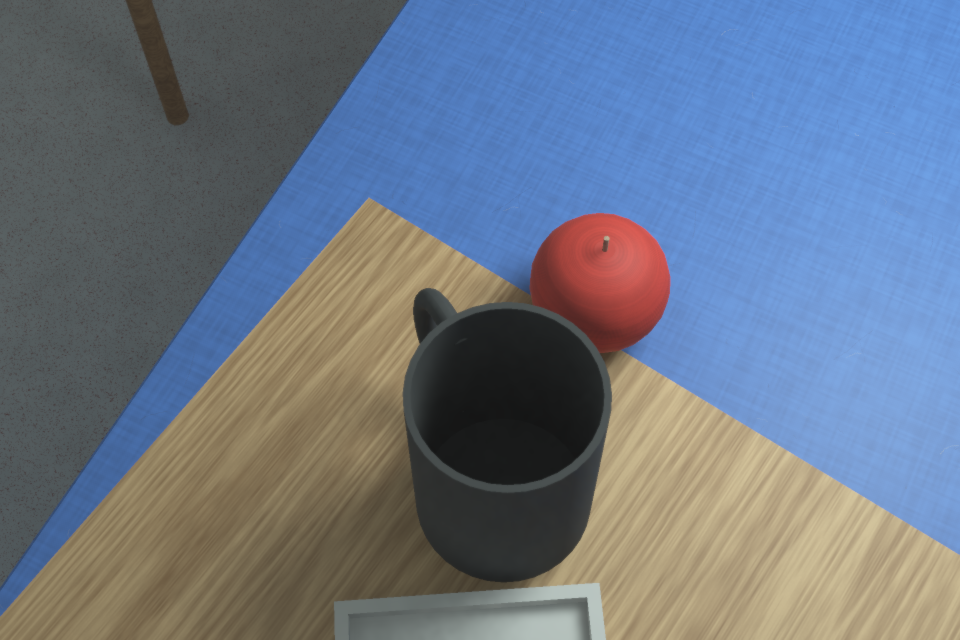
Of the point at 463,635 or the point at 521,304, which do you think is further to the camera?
the point at 463,635

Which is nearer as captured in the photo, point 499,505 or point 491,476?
point 499,505

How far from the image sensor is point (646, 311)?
616 millimetres

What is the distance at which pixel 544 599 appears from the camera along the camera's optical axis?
588mm

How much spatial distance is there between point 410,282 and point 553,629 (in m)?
0.190

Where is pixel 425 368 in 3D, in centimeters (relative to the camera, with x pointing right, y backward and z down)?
(-2.2, -54.3, 2.0)

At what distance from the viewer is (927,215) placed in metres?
0.693

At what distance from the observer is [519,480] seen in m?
0.621

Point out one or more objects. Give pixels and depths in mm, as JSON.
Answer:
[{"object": "mug", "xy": [503, 429], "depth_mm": 633}]

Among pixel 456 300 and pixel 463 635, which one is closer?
pixel 463 635

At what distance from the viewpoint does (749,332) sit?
66.2cm

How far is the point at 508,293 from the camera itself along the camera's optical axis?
0.672m

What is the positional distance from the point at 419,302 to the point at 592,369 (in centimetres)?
8.3

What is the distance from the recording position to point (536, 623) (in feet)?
1.937

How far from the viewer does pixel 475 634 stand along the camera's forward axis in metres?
0.588

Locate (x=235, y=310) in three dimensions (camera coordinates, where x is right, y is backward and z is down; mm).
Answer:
(-123, -668, -5)

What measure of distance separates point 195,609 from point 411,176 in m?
0.250

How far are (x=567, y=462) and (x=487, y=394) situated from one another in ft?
0.172
